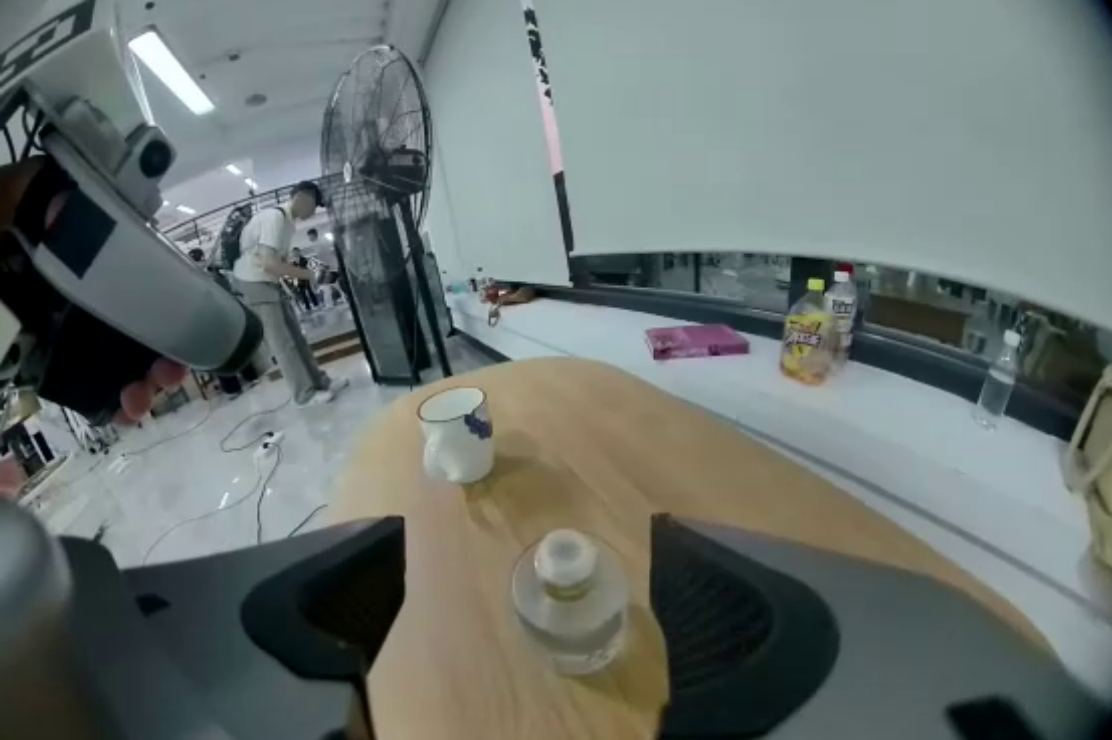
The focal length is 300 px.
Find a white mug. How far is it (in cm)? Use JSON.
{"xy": [455, 435], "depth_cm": 29.8}
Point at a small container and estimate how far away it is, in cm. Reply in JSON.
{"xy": [570, 604], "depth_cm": 13.3}
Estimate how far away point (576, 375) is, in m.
0.565
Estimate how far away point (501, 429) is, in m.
0.438
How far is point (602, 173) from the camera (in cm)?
89.9
